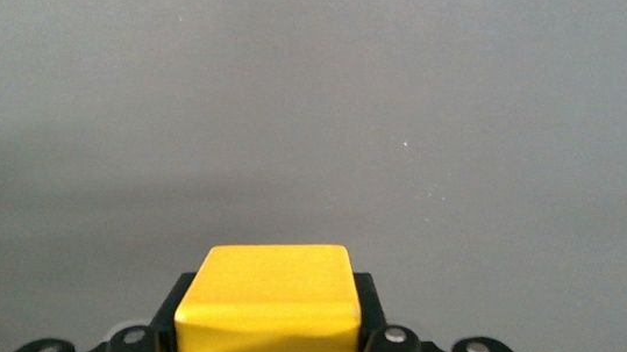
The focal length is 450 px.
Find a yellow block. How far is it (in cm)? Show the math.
Position in the image: (268, 315)
Opposite edges: (177, 332), (357, 332)
Span in pixels = 357 - 177 = 180 px
Real span ≈ 4.8 cm
Distance = focal length * real span / span in pixels = 450 * 4.8 / 180 = 12.0 cm
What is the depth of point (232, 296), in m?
0.125
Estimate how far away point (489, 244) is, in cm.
56.7
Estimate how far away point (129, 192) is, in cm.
56.6
